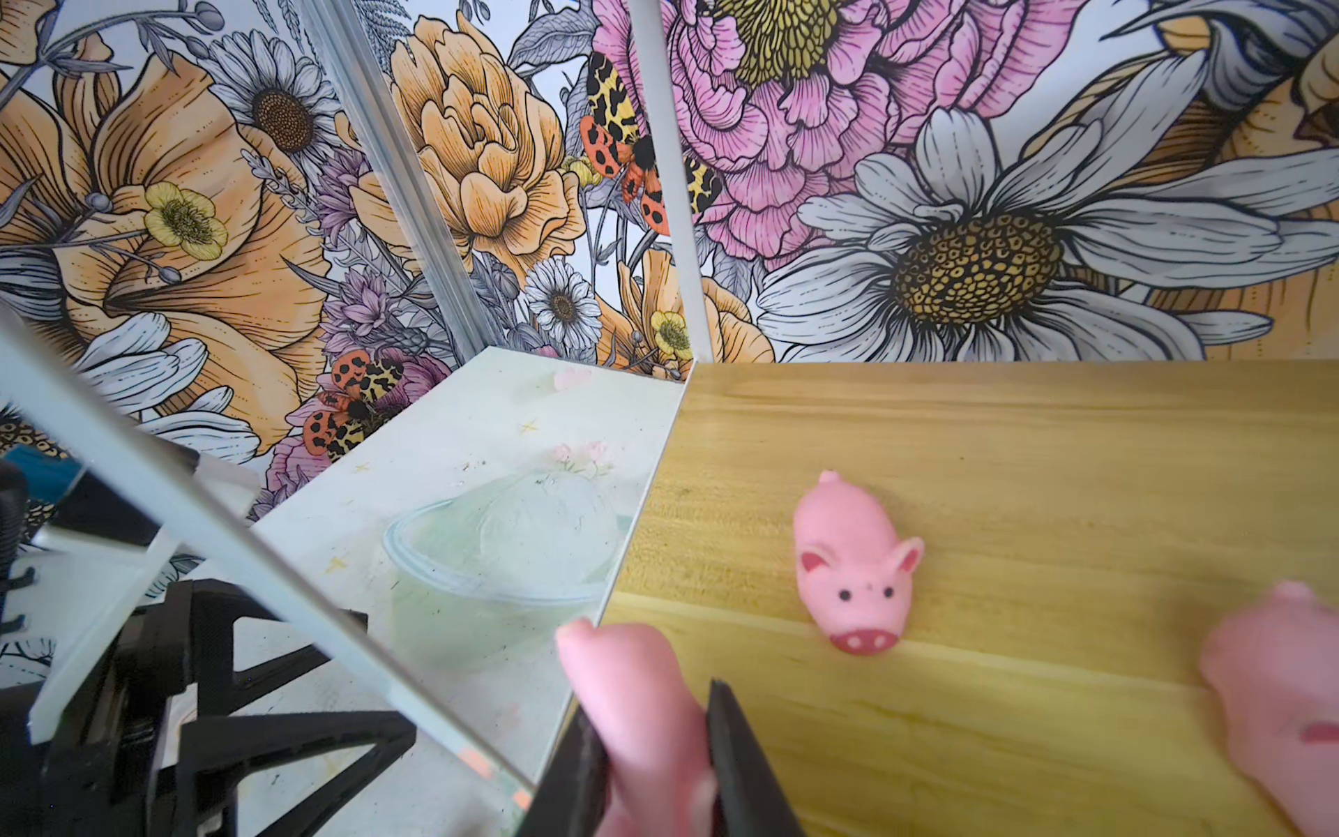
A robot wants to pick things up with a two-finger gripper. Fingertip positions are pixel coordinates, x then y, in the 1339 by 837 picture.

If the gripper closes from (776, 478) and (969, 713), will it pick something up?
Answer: Yes

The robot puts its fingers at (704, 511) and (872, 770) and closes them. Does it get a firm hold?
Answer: No

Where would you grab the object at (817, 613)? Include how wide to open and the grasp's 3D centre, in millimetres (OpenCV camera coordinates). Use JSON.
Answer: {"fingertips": [[762, 520], [959, 650]], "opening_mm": 65, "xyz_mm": [59, 39, 146]}

